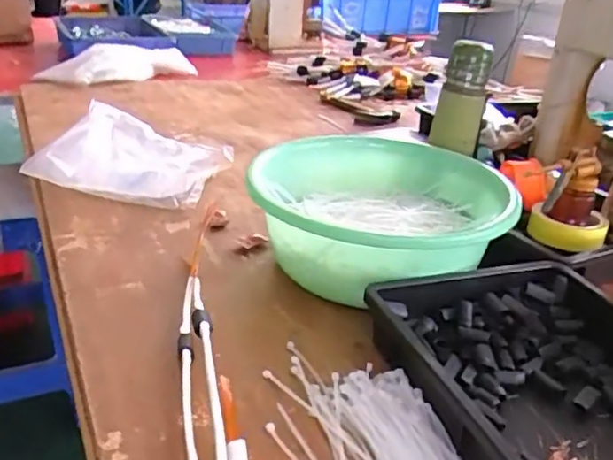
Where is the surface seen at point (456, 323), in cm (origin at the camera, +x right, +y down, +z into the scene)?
(15.3, 9.5, 62.4)

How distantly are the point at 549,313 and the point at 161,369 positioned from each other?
39.6 centimetres

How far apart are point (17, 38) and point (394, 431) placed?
1727mm

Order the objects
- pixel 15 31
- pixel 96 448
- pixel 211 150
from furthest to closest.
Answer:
1. pixel 15 31
2. pixel 211 150
3. pixel 96 448

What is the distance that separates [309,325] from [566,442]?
263mm

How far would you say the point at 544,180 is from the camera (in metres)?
0.89

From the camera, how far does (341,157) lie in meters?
0.85

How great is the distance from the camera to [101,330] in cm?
59.9

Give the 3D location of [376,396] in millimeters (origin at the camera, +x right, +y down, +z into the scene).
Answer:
(60, 145, 531)

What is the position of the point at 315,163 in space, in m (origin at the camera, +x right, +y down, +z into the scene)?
(0.013, -0.092, 0.846)

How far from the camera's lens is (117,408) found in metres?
0.51

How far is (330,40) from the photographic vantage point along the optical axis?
1.79m

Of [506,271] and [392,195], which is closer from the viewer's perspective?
[506,271]

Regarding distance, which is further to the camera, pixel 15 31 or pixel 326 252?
pixel 15 31

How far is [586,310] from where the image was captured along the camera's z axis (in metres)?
0.64

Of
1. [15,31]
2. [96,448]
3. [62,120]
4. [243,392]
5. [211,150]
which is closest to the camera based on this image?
[96,448]

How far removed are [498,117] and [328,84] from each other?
0.50 m

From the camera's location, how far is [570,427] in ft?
1.75

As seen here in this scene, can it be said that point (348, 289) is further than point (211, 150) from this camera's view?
No

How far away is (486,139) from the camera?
3.252 feet

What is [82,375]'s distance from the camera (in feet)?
1.77

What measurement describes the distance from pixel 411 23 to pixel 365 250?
2.24 m

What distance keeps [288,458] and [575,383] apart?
0.28 metres
